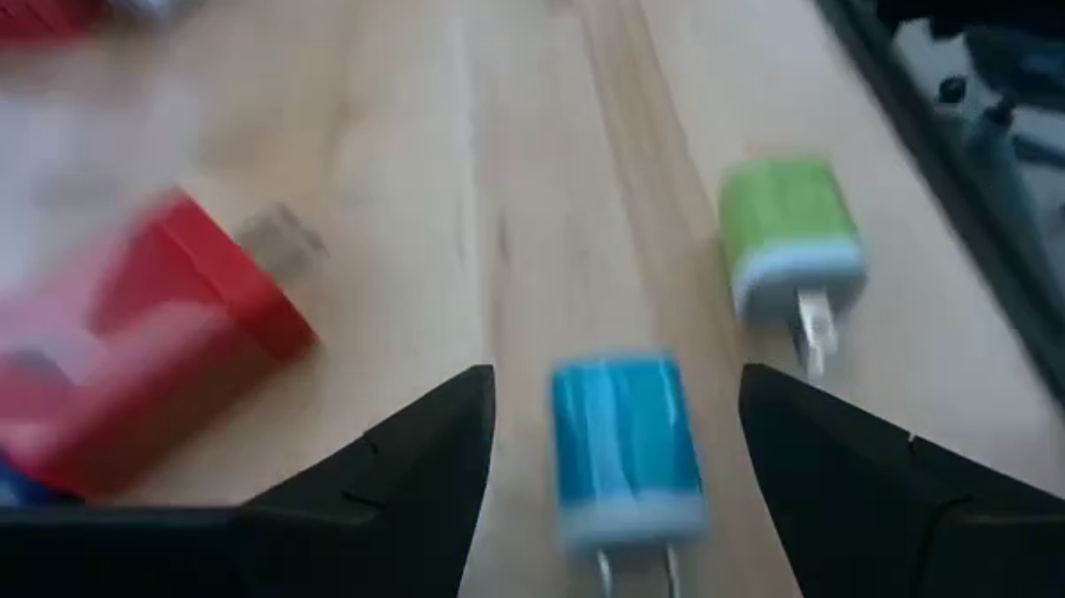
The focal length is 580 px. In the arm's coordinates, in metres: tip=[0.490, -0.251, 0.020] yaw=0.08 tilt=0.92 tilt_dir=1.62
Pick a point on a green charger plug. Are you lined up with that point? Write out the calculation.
Green charger plug: at (789, 239)
Where the gripper would land if it went straight down: (621, 396)
Offset right in the picture ≈ 0.040 m
Offset up in the picture ≈ 0.037 m
Picture right, in the arm's axes = (cos(yaw), sin(yaw)) = (cos(0.08), sin(0.08)) = (0.997, 0.080)
Picture up, in the arm's axes = (-sin(yaw), cos(yaw)) = (-0.080, 0.997)
Move = offset right · picture right + offset up · picture up = 0.040 · (0.997, 0.080) + 0.037 · (-0.080, 0.997) = (0.037, 0.040) m
Target = tip + move = (0.490, -0.251) + (0.037, 0.040) = (0.527, -0.211) m
Length of the move = √(0.037² + 0.040²) = 0.054 m
Lined up (within 0.02 m)? 0.054 ≥ 0.02, so no
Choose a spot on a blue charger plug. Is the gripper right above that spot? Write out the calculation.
Blue charger plug: at (620, 443)
Where the gripper would land if it went straight down: (621, 396)
Offset right in the picture ≈ -0.001 m
Offset up in the picture ≈ -0.010 m
Picture right, in the arm's axes = (cos(yaw), sin(yaw)) = (cos(0.08), sin(0.08)) = (0.997, 0.080)
Picture up, in the arm's axes = (-sin(yaw), cos(yaw)) = (-0.080, 0.997)
Move = offset right · picture right + offset up · picture up = -0.001 · (0.997, 0.080) + (-0.010) · (-0.080, 0.997) = (0.000, -0.010) m
Target = tip + move = (0.490, -0.251) + (0.000, -0.010) = (0.490, -0.261) m
Length of the move = √(0.000² + (-0.010)²) = 0.010 m
Lined up (within 0.02 m)? 0.010 < 0.02, so yes
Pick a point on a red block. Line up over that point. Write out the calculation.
Red block: at (151, 360)
Where the gripper would land if it went straight down: (621, 396)
Offset right in the picture ≈ -0.097 m
Offset up in the picture ≈ 0.007 m
Picture right, in the arm's axes = (cos(yaw), sin(yaw)) = (cos(0.08), sin(0.08)) = (0.997, 0.080)
Picture up, in the arm's axes = (-sin(yaw), cos(yaw)) = (-0.080, 0.997)
Move = offset right · picture right + offset up · picture up = -0.097 · (0.997, 0.080) + 0.007 · (-0.080, 0.997) = (-0.097, -0.001) m
Target = tip + move = (0.490, -0.251) + (-0.097, -0.001) = (0.393, -0.252) m
Length of the move = √((-0.097)² + (-0.001)²) = 0.097 m
Already lined up (within 0.02 m)? 0.097 ≥ 0.02, so no
